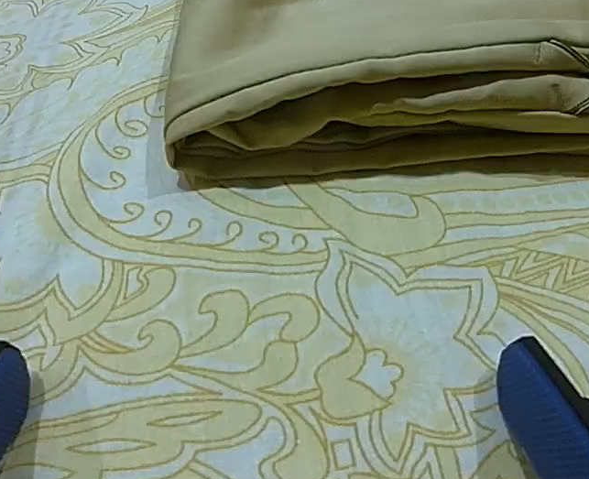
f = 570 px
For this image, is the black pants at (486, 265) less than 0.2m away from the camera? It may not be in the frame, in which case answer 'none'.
none
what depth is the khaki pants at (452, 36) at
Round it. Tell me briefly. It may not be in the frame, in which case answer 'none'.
In this image, the depth of the khaki pants at (452, 36) is roughly 0.15m.
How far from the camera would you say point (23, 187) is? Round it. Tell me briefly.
From where the picture was taken, point (23, 187) is about 0.15m away.
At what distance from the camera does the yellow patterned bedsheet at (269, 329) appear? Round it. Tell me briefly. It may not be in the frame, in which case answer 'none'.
From where the picture was taken, the yellow patterned bedsheet at (269, 329) is about 0.13m away.
